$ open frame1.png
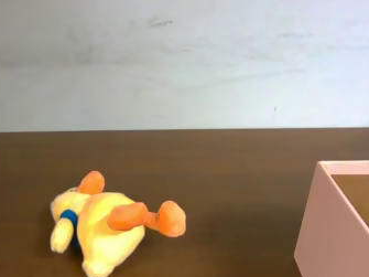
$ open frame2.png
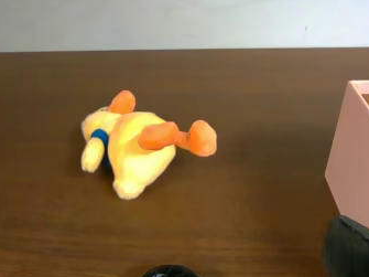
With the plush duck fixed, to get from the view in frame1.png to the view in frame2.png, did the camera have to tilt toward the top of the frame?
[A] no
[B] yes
A
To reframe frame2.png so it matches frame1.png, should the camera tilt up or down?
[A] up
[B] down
A
